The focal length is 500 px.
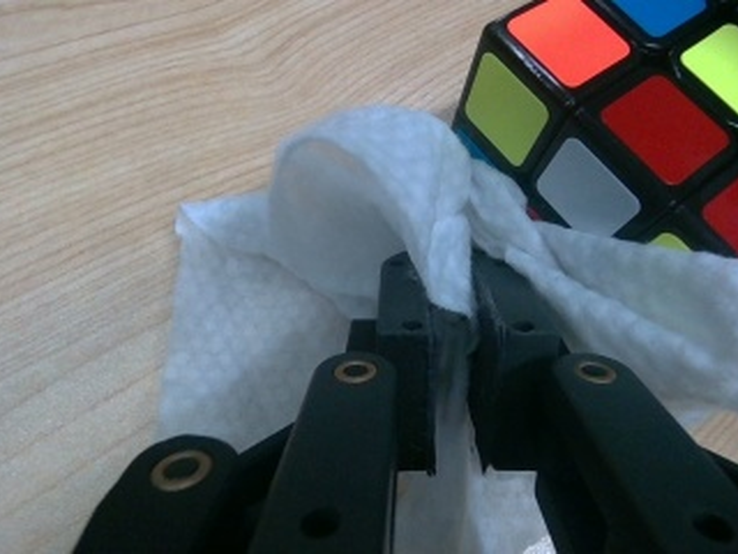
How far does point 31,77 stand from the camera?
130 mm

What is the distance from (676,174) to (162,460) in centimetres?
8.3

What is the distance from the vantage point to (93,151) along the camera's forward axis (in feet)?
0.405

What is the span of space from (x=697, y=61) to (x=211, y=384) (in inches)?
4.02

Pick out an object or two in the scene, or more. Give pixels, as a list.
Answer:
- folded white wipe [351, 220]

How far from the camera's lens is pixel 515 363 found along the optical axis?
0.227ft

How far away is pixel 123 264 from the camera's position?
11.4cm

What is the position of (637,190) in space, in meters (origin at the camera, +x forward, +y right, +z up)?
(0.077, 0.043, 0.014)

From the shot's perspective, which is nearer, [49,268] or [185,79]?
[49,268]

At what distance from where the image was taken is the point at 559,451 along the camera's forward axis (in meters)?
0.065

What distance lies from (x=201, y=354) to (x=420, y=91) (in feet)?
0.294

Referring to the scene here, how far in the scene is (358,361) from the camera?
0.223 feet

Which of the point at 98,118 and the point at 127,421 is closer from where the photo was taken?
the point at 127,421

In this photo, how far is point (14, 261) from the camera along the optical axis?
0.369ft

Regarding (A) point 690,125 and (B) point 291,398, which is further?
(B) point 291,398

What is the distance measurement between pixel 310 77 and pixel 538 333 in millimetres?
100

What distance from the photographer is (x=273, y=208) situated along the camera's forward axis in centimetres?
10.1

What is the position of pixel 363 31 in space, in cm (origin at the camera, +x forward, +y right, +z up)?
(14.4, -0.1, 7.0)
